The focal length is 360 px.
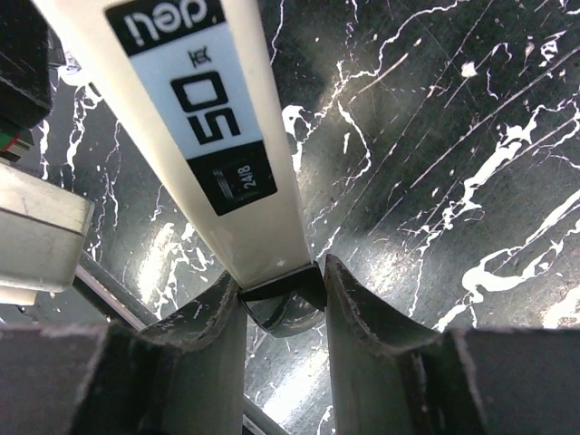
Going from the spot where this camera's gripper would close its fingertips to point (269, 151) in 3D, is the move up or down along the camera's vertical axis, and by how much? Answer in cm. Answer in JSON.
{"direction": "up", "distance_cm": 3.5}

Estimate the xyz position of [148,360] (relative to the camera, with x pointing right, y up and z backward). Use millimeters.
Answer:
(-13, -13, -32)

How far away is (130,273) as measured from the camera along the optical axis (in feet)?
0.947

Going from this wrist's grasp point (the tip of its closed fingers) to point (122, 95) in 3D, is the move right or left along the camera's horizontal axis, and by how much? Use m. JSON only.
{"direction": "left", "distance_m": 0.027}

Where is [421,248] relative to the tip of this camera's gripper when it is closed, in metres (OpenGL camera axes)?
(0.069, 0.005, -0.037)

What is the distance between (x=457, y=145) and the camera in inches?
6.60

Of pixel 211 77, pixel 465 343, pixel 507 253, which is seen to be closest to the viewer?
pixel 465 343

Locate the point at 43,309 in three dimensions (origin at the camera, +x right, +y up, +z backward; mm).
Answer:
(-253, -89, -354)

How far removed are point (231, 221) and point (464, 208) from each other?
0.129 metres

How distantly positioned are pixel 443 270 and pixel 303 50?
137 mm

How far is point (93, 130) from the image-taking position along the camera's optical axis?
0.265 metres

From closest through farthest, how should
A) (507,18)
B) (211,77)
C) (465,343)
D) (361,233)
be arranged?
(465,343)
(211,77)
(507,18)
(361,233)

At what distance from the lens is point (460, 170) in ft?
0.557

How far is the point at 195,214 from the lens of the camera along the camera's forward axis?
8.6 cm

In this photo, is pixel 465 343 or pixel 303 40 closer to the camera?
pixel 465 343

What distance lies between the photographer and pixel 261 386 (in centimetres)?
7.5

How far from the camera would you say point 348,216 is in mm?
199

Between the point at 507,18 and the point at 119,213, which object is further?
the point at 119,213

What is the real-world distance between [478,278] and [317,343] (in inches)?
5.74

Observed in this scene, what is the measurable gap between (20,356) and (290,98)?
18.4cm

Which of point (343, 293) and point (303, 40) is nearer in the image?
point (343, 293)

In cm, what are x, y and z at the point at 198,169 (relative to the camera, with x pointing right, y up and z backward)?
(-2.0, 1.1, -7.5)

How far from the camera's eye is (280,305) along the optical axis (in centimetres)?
12.2

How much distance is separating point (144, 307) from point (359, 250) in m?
0.192

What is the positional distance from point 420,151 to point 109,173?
22.5cm

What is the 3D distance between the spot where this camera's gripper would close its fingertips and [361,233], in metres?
0.064

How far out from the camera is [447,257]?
182 millimetres
